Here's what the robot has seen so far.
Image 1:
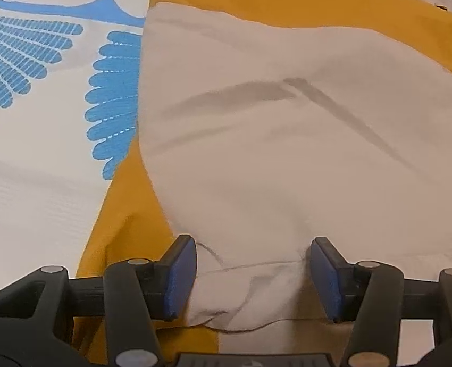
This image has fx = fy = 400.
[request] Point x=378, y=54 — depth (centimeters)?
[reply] 22.7 centimeters
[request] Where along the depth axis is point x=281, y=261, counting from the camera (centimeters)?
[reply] 17.5 centimeters
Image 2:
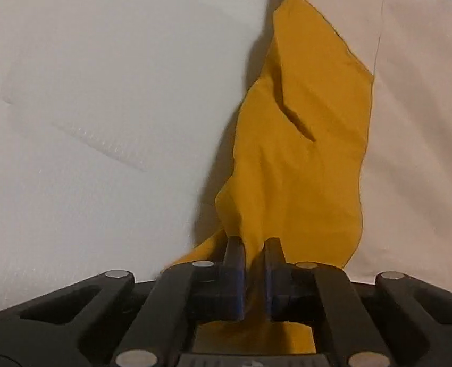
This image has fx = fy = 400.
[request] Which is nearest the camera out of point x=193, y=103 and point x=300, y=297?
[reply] point x=300, y=297
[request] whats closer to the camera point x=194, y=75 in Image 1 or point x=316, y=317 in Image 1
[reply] point x=316, y=317 in Image 1
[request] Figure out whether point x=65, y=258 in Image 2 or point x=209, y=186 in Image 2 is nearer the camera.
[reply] point x=65, y=258 in Image 2
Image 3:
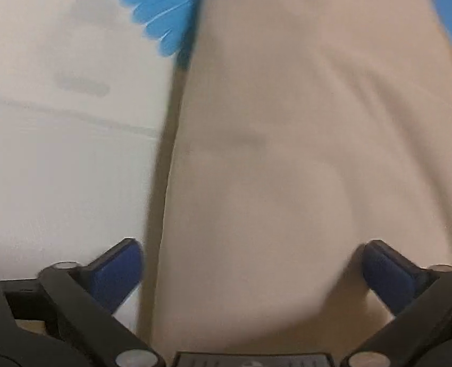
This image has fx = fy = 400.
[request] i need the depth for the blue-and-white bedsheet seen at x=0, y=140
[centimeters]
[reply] 16.3 centimeters
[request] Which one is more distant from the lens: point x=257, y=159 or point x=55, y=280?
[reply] point x=257, y=159
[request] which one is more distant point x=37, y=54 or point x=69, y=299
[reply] point x=37, y=54
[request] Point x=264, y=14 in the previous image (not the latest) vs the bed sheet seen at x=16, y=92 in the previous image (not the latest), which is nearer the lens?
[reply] the bed sheet seen at x=16, y=92 in the previous image (not the latest)
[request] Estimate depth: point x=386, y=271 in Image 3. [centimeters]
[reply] 12.0 centimeters
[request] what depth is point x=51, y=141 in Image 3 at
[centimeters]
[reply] 17.8 centimeters
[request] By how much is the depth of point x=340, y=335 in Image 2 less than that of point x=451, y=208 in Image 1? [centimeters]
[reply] 14.0 centimeters
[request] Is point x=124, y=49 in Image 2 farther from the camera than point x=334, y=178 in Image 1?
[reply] yep
